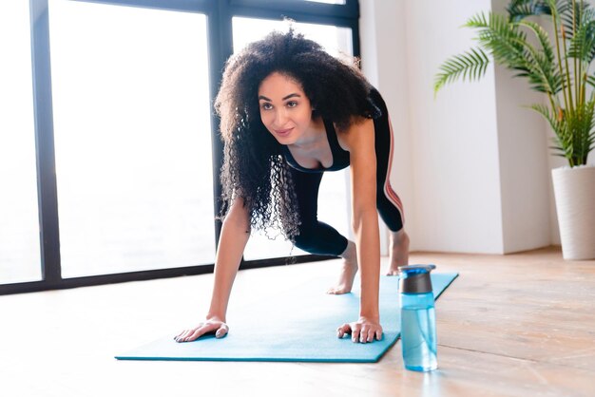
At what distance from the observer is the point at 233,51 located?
3.74m

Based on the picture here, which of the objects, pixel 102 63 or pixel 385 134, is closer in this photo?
pixel 385 134

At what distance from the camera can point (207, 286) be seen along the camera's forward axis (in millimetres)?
3041

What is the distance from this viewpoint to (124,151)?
3.44m

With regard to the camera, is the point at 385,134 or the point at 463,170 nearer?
the point at 385,134

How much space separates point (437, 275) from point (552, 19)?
164 cm

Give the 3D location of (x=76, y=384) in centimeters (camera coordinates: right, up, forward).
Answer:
(-48, -41, 138)

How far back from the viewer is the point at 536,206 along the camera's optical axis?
3879 millimetres

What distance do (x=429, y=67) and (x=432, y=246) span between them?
1130 mm

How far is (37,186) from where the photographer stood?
3207 mm

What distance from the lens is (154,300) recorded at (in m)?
2.63

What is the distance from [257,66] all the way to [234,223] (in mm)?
440

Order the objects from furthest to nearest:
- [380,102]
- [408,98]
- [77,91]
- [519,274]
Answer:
[408,98], [77,91], [519,274], [380,102]

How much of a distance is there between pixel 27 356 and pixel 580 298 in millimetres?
1707

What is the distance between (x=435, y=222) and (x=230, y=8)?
1826 millimetres

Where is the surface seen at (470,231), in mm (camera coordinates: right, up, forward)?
(1040, -198, 3805)

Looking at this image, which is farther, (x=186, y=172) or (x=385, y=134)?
(x=186, y=172)

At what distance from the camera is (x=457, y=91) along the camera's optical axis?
3.81 metres

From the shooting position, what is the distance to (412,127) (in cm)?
409

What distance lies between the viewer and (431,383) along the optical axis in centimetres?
123

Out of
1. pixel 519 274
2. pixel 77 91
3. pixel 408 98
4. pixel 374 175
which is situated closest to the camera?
pixel 374 175

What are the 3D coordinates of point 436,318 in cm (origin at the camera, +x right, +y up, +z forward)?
(41, -36, 188)

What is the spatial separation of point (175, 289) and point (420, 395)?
78.1 inches
